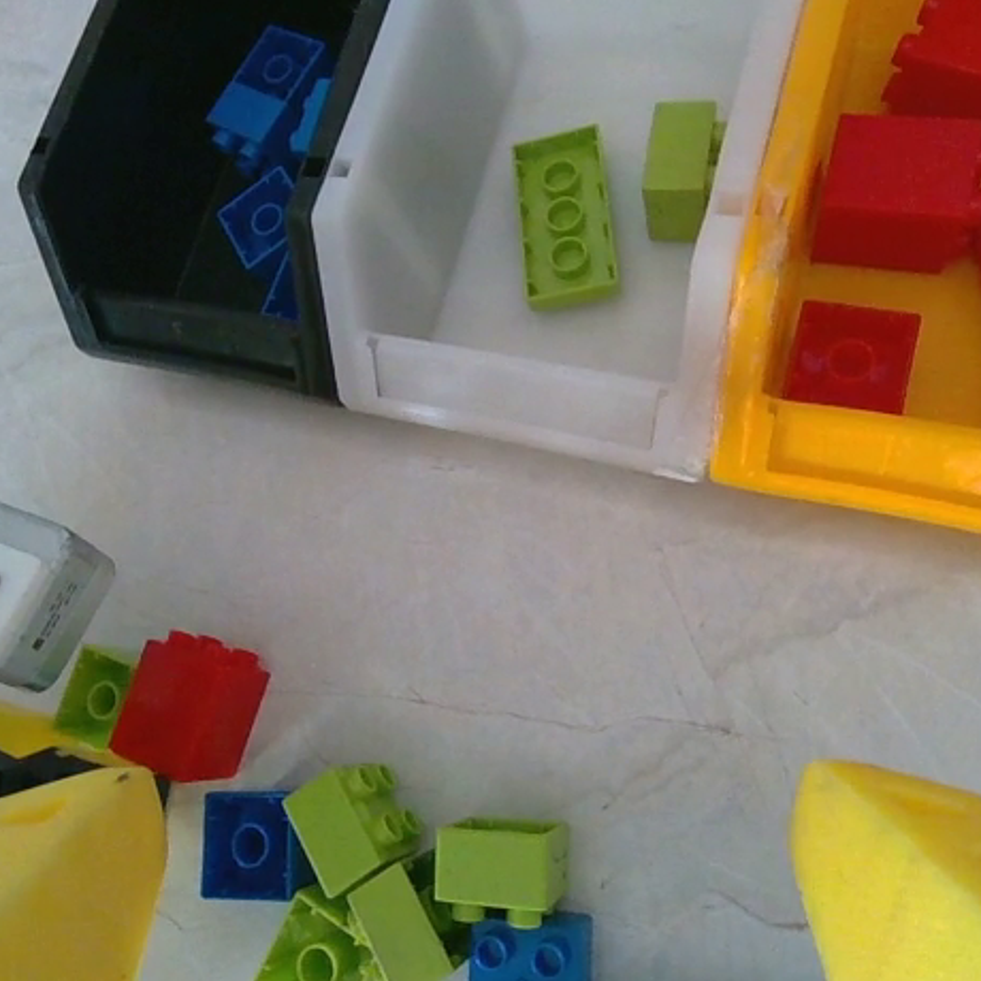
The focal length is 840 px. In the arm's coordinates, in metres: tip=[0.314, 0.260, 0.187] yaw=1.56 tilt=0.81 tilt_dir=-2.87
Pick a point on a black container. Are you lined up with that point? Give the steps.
Black container: at (126, 182)
Where the gripper would land, going straight down: (637, 780)
Offset right in the picture ≈ -0.173 m
Offset up in the picture ≈ 0.220 m
Picture right, in the arm's axes = (cos(yaw), sin(yaw)) = (cos(1.56), sin(1.56)) = (0.011, 1.000)
Picture up, in the arm's axes = (-sin(yaw), cos(yaw)) = (-1.000, 0.011)
Move = offset right × picture right + offset up × picture up = -0.173 × (0.011, 1.000) + 0.220 × (-1.000, 0.011) = (-0.222, -0.171) m
Target = tip + move = (0.314, 0.260) + (-0.222, -0.171) = (0.092, 0.089) m
Distance to move = √((-0.222)² + (-0.171)²) = 0.280 m
Lined up (within 0.02 m)? 0.280 ≥ 0.02, so no
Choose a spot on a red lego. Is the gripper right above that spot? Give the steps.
Red lego: at (195, 698)
Where the gripper would land, going straight down: (637, 780)
Offset right in the picture ≈ -0.134 m
Offset up in the picture ≈ 0.026 m
Picture right, in the arm's axes = (cos(yaw), sin(yaw)) = (cos(1.56), sin(1.56)) = (0.011, 1.000)
Picture up, in the arm's axes = (-sin(yaw), cos(yaw)) = (-1.000, 0.011)
Move = offset right × picture right + offset up × picture up = -0.134 × (0.011, 1.000) + 0.026 × (-1.000, 0.011) = (-0.027, -0.134) m
Target = tip + move = (0.314, 0.260) + (-0.027, -0.134) = (0.287, 0.126) m
Distance to move = √((-0.027)² + (-0.134)²) = 0.137 m
Lined up (within 0.02 m)? 0.137 ≥ 0.02, so no
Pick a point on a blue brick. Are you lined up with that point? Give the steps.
Blue brick: at (540, 965)
Where the gripper would land, going straight down: (637, 780)
Offset right in the picture ≈ -0.027 m
Offset up in the picture ≈ -0.047 m
Picture right, in the arm's axes = (cos(yaw), sin(yaw)) = (cos(1.56), sin(1.56)) = (0.011, 1.000)
Picture up, in the arm's axes = (-sin(yaw), cos(yaw)) = (-1.000, 0.011)
Move = offset right × picture right + offset up × picture up = -0.027 × (0.011, 1.000) + (-0.047) × (-1.000, 0.011) = (0.047, -0.028) m
Target = tip + move = (0.314, 0.260) + (0.047, -0.028) = (0.361, 0.232) m
Distance to move = √(0.047² + (-0.028)²) = 0.055 m
Lined up (within 0.02 m)? 0.055 ≥ 0.02, so no
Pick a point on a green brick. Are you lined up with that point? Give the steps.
Green brick: at (559, 171)
Where the gripper would land, going straight down: (637, 780)
Offset right in the picture ≈ -0.010 m
Offset up in the picture ≈ 0.208 m
Picture right, in the arm's axes = (cos(yaw), sin(yaw)) = (cos(1.56), sin(1.56)) = (0.011, 1.000)
Picture up, in the arm's axes = (-sin(yaw), cos(yaw)) = (-1.000, 0.011)
Move = offset right × picture right + offset up × picture up = -0.010 × (0.011, 1.000) + 0.208 × (-1.000, 0.011) = (-0.208, -0.008) m
Target = tip + move = (0.314, 0.260) + (-0.208, -0.008) = (0.106, 0.252) m
Distance to move = √((-0.208)² + (-0.008)²) = 0.208 m
Lined up (within 0.02 m)? 0.208 ≥ 0.02, so no
